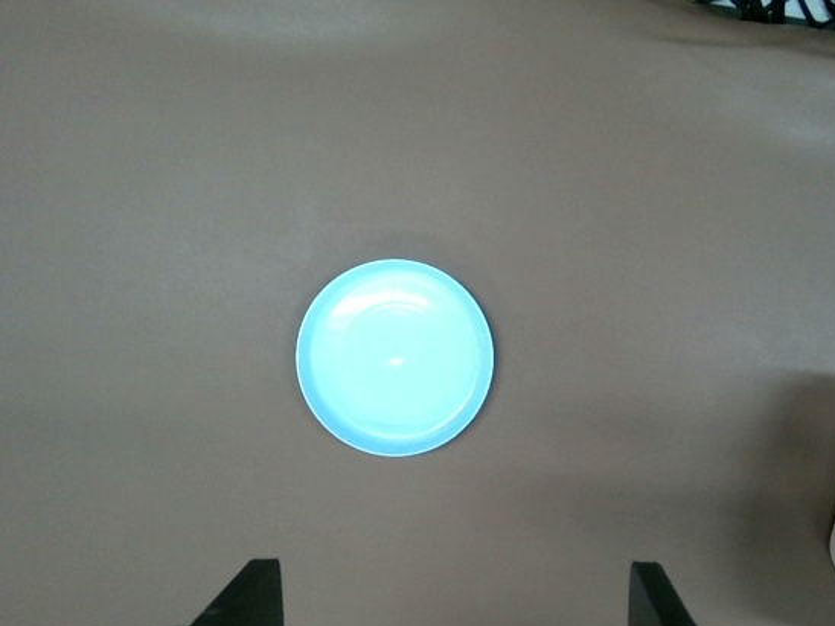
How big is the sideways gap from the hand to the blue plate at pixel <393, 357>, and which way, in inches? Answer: 3.3 inches left
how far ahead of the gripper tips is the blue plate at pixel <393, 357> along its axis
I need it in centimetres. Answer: 40.7 centimetres
